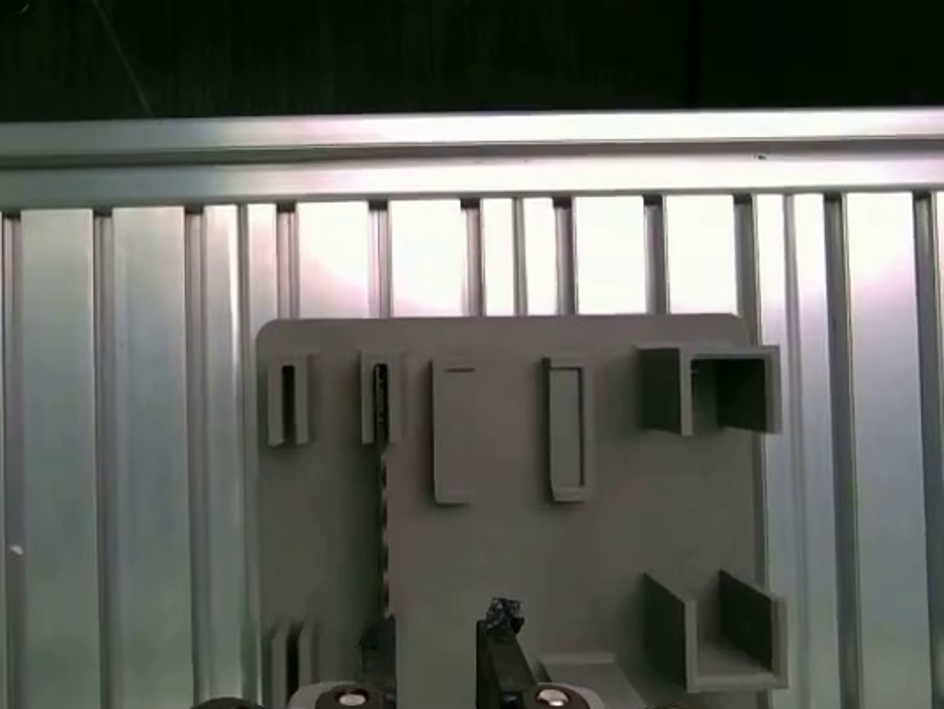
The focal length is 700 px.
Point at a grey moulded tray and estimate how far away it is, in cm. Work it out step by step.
Pixel: (568, 458)
Endpoints: (261, 538), (755, 529)
Apparent size = √((755 − 261)² + (538 − 529)²) = 494 px
Real size ≈ 20.9 cm
Depth = focal length × real size ÷ apparent size = 700 × 20.9 ÷ 494 = 29.6 cm
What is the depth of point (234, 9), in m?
1.118
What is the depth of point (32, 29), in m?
1.113
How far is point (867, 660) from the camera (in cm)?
29.9
